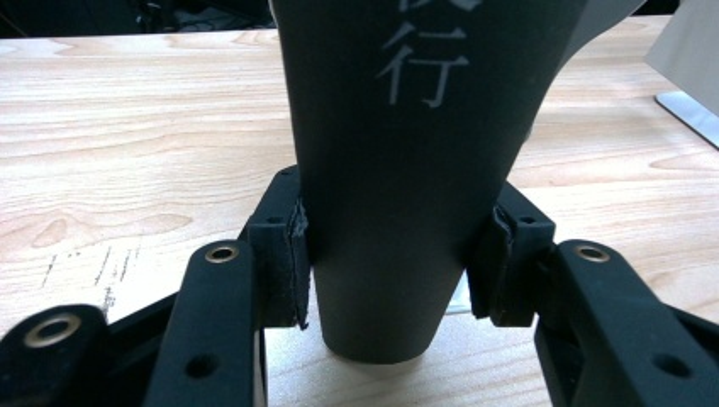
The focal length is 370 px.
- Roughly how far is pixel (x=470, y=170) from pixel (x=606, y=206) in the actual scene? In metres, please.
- That's roughly 0.154 m.
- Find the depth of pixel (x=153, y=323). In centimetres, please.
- 6.7 cm, roughly.
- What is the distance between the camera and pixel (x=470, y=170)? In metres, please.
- Around 0.064 m.
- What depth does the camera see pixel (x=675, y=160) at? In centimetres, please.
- The camera is 20.4 cm from pixel (x=675, y=160).
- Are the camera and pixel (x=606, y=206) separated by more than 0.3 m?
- no
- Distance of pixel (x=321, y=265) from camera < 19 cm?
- yes
